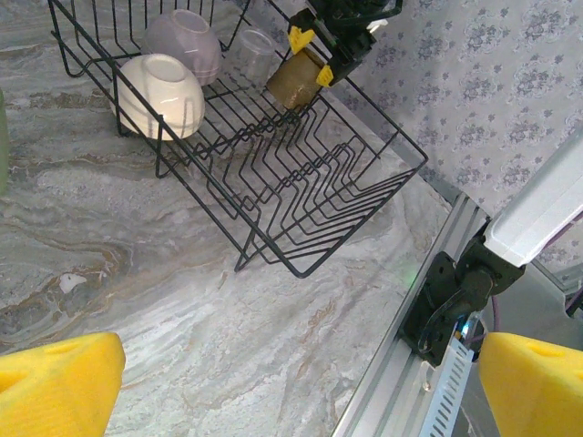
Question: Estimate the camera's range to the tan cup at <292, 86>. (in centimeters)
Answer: About 53.7 cm

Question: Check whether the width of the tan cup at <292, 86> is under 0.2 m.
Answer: Yes

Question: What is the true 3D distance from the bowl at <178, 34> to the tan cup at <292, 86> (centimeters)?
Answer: About 17.1 cm

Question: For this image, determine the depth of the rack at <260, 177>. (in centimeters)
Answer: About 51.1 cm

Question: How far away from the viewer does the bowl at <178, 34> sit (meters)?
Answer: About 0.470 m

